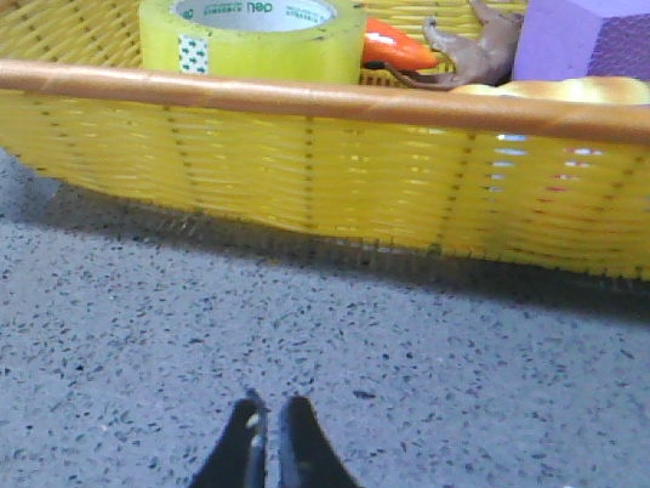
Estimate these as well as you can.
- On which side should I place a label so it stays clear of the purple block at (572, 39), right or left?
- left
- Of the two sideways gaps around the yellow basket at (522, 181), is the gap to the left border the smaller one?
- no
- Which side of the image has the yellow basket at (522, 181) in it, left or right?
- right
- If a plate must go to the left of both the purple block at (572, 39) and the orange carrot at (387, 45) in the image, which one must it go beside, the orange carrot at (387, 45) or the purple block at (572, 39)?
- the orange carrot
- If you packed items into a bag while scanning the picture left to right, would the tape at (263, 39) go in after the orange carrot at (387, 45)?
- no
